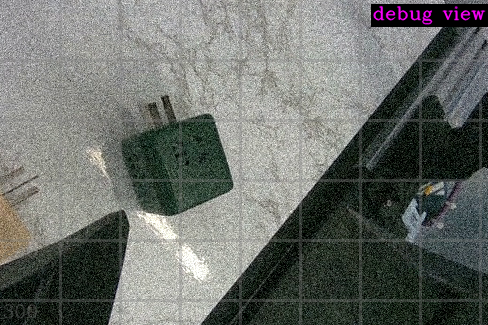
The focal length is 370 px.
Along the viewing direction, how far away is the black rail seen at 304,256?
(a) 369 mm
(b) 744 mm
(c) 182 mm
a
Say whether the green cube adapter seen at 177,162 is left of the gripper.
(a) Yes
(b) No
a
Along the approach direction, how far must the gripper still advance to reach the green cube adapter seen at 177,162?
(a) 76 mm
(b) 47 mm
a
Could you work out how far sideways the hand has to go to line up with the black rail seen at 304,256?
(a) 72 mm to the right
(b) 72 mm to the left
a
